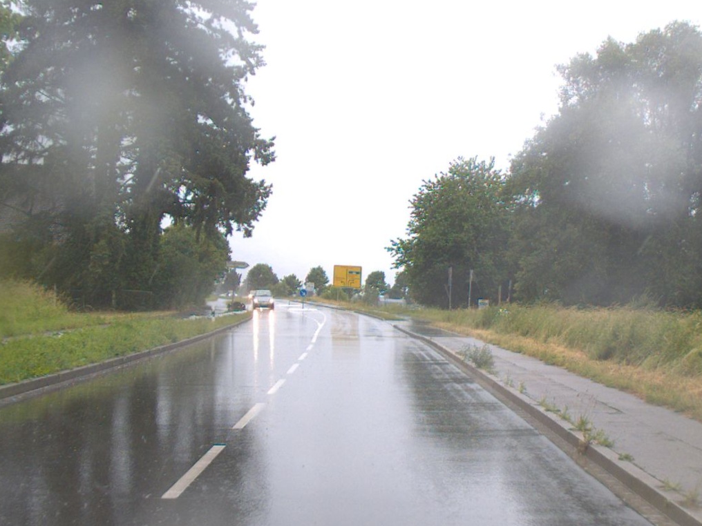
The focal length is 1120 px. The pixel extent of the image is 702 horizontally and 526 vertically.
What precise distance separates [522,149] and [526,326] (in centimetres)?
3951

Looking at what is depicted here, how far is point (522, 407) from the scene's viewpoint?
609 inches

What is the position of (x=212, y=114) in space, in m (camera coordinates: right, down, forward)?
(-7.16, -7.30, 58.45)

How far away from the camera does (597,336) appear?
25776mm

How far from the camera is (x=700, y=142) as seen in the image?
68974mm

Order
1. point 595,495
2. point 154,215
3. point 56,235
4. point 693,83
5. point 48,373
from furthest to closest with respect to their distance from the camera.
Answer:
point 693,83 > point 56,235 > point 154,215 > point 48,373 > point 595,495

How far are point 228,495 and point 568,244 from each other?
6035 centimetres

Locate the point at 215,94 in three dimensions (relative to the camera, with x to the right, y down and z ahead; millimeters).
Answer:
(-6923, -8215, 57598)

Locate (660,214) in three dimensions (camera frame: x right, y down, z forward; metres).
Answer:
(19.25, -2.89, 68.67)

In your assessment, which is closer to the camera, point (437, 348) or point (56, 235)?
point (437, 348)

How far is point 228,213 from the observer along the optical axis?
187 ft

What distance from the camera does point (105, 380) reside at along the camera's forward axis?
22526 millimetres

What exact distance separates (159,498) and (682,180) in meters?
65.3

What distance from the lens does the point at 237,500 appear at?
8418mm

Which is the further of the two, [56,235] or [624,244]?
[624,244]

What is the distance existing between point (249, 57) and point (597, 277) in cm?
2510

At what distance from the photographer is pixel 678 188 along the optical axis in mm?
69499

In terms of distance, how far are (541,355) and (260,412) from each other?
12.5 meters

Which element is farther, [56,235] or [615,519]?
[56,235]

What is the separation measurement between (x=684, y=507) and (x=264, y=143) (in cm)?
5128

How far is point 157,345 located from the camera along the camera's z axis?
29.0 metres

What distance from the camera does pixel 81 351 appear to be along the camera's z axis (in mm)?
22644

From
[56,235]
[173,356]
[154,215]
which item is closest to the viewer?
[173,356]
